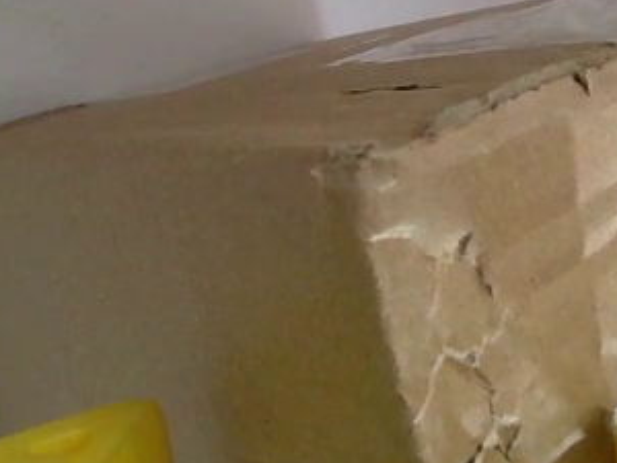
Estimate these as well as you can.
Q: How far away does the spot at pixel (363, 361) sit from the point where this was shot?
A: roughly 7.4 cm
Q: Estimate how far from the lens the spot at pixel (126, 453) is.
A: roughly 8.5 cm
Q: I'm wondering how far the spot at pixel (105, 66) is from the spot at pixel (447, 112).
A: roughly 16.4 cm
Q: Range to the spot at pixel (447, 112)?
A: roughly 7.3 cm
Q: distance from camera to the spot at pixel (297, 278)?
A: roughly 7.7 cm
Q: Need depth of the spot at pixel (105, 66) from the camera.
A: roughly 21.9 cm
